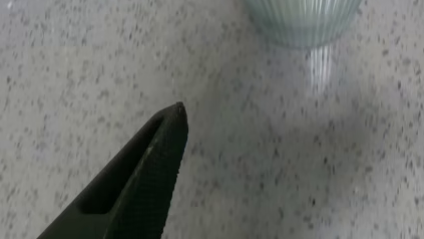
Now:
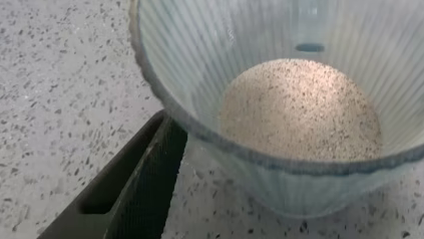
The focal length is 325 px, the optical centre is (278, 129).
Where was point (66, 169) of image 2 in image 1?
[122, 34]
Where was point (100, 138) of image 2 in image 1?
[142, 8]
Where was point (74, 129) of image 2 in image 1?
[120, 4]
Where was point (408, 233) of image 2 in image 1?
[387, 51]
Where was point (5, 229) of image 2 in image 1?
[90, 81]
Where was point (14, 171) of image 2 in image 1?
[83, 41]
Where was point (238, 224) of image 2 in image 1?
[258, 58]
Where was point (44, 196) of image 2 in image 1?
[111, 56]
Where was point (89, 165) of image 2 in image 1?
[139, 29]
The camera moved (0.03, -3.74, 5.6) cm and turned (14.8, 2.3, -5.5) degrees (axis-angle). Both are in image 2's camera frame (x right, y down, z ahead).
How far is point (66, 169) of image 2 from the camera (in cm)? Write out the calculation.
Same point in image 1: (122, 34)
Lens distortion: small
Corrected for the turn = (122, 34) rotated by (-14.8, -2.3, 5.5) degrees = (119, 105)
Parallax in y = 105 - 169 = -64 px
Pixels from centre = 105 - 129 = -24 px
Depth = (focal length * move down - pixels from centre * move ahead) / parallax = (325 * (-3.74) - (-24) * 5.6) / (-64) = (-1215.5 - (-134.4)) / (-64) = -1081.1 / (-64) = 16.9 cm
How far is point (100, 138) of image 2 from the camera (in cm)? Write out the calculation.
Same point in image 1: (142, 8)
Lens distortion: small
Corrected for the turn = (142, 8) rotated by (-14.8, -2.3, 5.5) degrees = (143, 84)
Parallax in y = 84 - 138 = -54 px
Pixels from centre = 84 - 129 = -45 px
Depth = (focal length * move down - pixels from centre * move ahead) / parallax = (325 * (-3.74) - (-45) * 5.6) / (-54) = (-1215.5 - (-252)) / (-54) = -963.5 / (-54) = 17.8 cm
